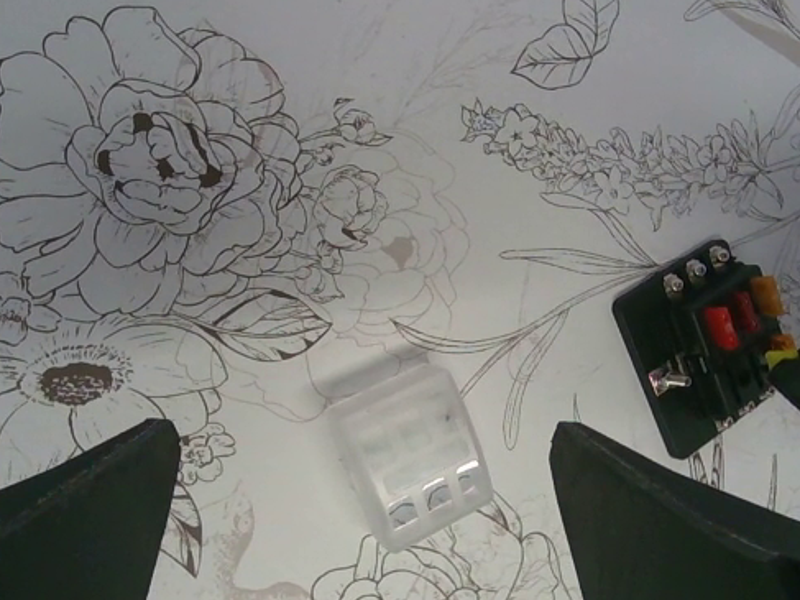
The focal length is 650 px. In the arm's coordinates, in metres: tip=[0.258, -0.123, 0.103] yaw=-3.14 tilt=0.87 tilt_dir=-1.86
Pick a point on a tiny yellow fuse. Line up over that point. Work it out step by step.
Tiny yellow fuse: at (761, 286)
Spot straight below the gripper: (270, 390)
Error right in the picture ≈ 0.214 m
Error up in the picture ≈ 0.042 m
Picture right, in the arm's axes = (cos(yaw), sin(yaw)) = (cos(-3.14), sin(-3.14)) = (-1.000, -0.002)
Picture up, in the arm's axes = (-sin(yaw), cos(yaw)) = (0.002, -1.000)
Move = error right × picture right + error up × picture up = 0.214 × (-1.000, -0.002) + 0.042 × (0.002, -1.000) = (-0.214, -0.042) m
Target = tip + move = (0.258, -0.123) + (-0.214, -0.042) = (0.044, -0.165) m
Length of the move = √((-0.214)² + (-0.042)²) = 0.218 m
Lined up before the move (within 0.02 m)? 0.218 ≥ 0.02, so no
